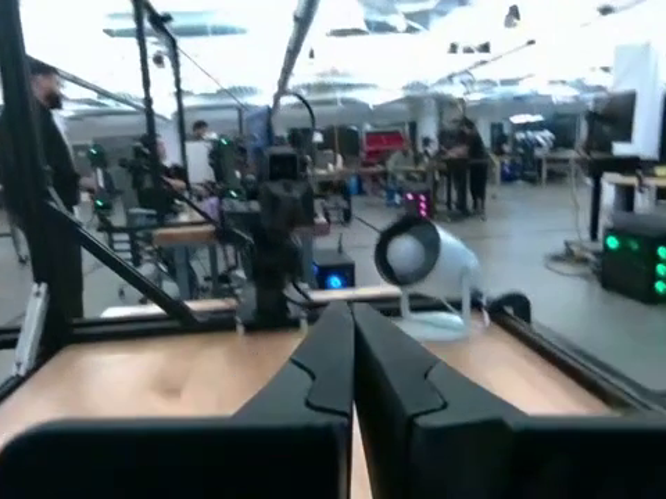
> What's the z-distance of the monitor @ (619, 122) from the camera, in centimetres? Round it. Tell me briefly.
Seen from the camera, the monitor @ (619, 122) lies at a depth of 357 centimetres.
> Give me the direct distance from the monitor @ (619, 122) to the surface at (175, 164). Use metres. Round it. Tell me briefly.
A string stretched from the monitor @ (619, 122) to the surface at (175, 164) would measure 3.31 metres.
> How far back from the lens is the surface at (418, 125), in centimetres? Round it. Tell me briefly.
The surface at (418, 125) sits 492 centimetres from the camera.
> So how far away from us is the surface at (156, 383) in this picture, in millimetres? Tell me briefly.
Relative to the camera, the surface at (156, 383) sits at a depth of 589 millimetres.
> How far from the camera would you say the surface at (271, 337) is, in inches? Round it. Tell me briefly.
The surface at (271, 337) sits 29 inches from the camera.
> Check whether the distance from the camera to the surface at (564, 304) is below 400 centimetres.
yes
